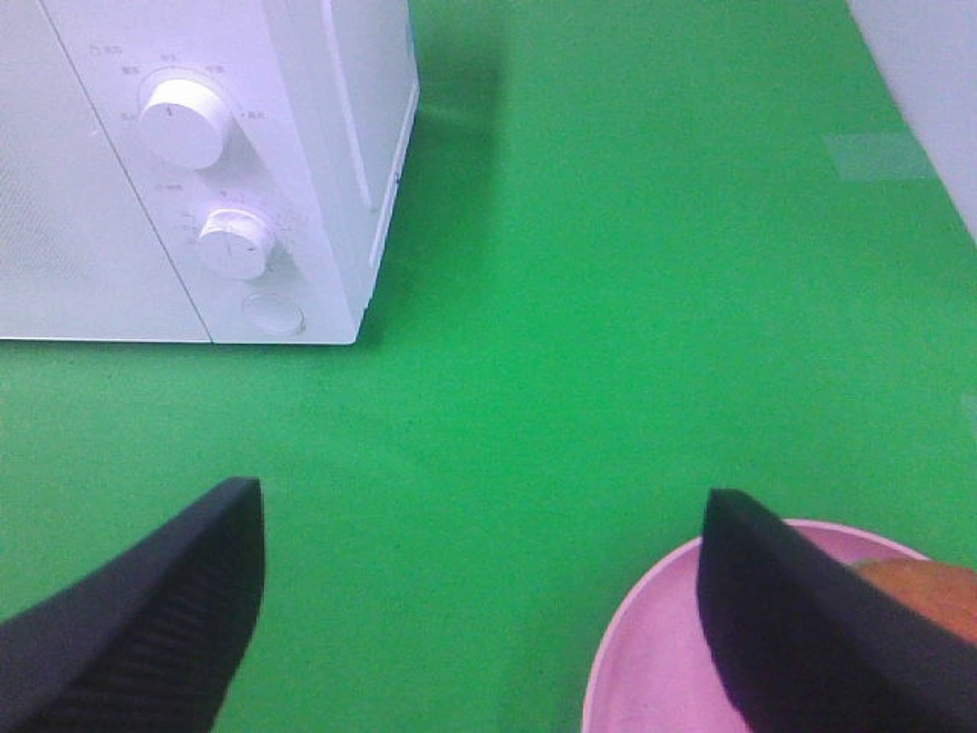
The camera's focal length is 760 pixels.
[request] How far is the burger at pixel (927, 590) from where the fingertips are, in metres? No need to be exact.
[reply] ~0.23 metres
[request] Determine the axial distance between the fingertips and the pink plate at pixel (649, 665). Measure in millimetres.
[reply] ~174 millimetres
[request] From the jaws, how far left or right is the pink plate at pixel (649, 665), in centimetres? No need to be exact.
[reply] right 8 centimetres
